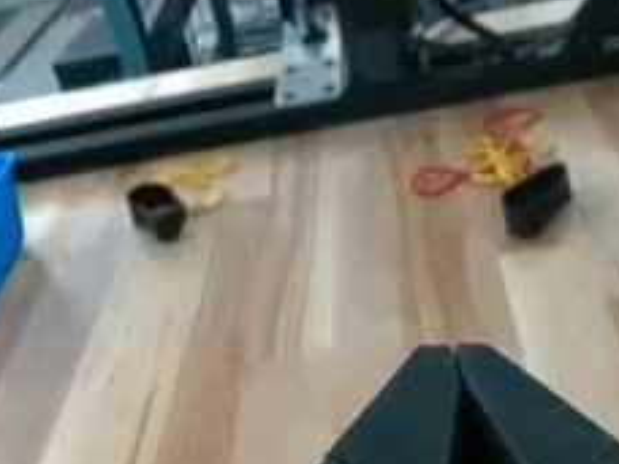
closer to camera: the surface at x=137, y=153 or the surface at x=433, y=457?
the surface at x=433, y=457
the surface at x=42, y=326 further than 20 centimetres from cam
yes
Which is closer to where the photo was taken from, the surface at x=20, y=329 or the surface at x=112, y=58?
the surface at x=20, y=329
Which has the lower depth value, the surface at x=234, y=432 or the surface at x=36, y=232?
the surface at x=234, y=432
In three-dimensional space, how far apart are the surface at x=36, y=232 and the surface at x=112, y=58? No need to be exact. Say it as you would aloud.
one hundred fifty-two centimetres
Not the pixel distance, the real one: how far is the surface at x=433, y=457 from the surface at x=42, y=326? No need to be exact. Say it as you would aloud.
forty-six centimetres
